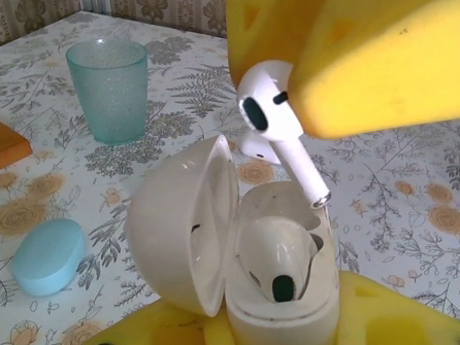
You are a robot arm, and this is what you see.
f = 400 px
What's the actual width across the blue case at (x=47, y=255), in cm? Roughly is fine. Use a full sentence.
The width across the blue case at (x=47, y=255) works out to 5 cm.
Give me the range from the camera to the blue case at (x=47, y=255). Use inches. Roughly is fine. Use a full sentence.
The distance from the camera to the blue case at (x=47, y=255) is 11 in.
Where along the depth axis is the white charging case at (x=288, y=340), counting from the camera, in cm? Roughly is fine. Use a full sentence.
From the viewpoint of this photo, the white charging case at (x=288, y=340) is 6 cm away.
